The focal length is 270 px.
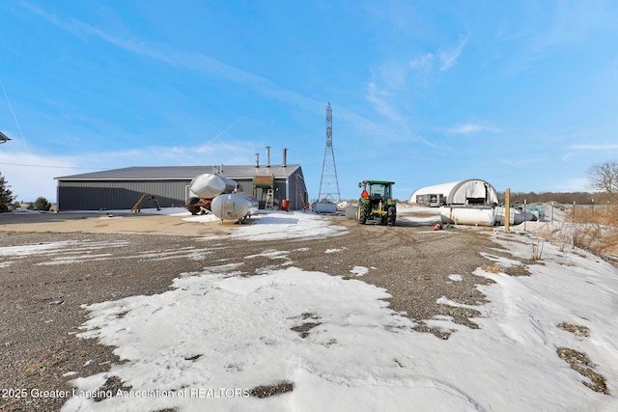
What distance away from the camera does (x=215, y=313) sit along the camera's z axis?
3.07 m

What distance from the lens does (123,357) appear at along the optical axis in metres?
2.21

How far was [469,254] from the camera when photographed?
692 cm

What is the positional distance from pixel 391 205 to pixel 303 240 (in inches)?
274

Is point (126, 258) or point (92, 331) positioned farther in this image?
point (126, 258)

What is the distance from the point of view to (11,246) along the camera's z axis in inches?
301

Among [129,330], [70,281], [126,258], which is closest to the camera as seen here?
[129,330]

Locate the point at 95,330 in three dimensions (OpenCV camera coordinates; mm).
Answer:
(-2159, 1258, 2697)

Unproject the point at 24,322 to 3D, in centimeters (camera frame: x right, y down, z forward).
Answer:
(-308, 126, 289)

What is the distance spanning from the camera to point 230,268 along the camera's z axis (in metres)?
5.20

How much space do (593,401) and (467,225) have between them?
15427mm

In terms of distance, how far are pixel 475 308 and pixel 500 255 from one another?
15.2 feet

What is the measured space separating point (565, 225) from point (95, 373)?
17.9 metres

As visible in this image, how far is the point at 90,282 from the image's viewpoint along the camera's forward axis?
4316mm

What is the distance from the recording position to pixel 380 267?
5.38 metres

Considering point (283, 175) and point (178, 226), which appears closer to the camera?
point (178, 226)

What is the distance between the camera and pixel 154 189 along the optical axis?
85.0 ft

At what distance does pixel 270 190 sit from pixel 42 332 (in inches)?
836

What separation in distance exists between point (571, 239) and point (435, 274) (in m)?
8.92

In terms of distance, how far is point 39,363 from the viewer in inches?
84.7

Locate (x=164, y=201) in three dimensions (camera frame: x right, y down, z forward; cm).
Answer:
(-1394, -47, 2580)

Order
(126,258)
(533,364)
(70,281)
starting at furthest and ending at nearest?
(126,258), (70,281), (533,364)

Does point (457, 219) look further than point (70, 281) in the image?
Yes
